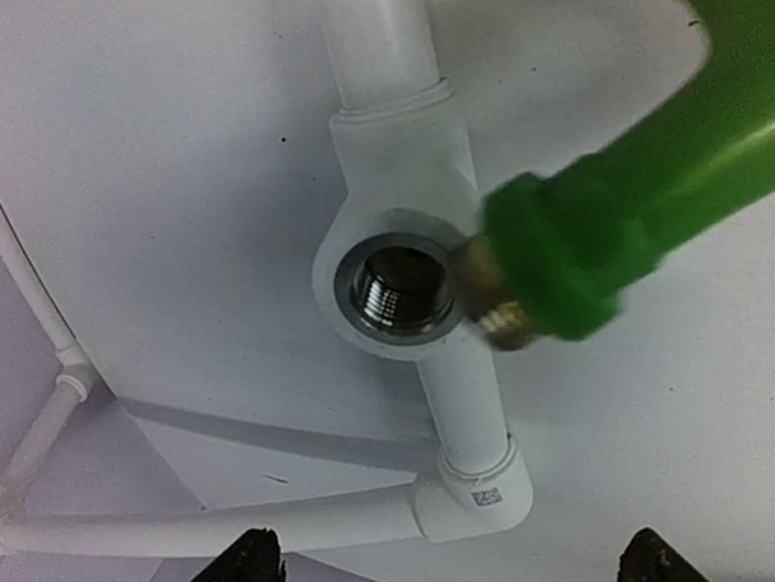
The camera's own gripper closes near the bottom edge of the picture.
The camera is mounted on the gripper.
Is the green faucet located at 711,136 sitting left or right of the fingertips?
right
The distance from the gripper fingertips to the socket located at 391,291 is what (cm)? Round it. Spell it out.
six centimetres
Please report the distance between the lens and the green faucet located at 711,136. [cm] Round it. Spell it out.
six centimetres
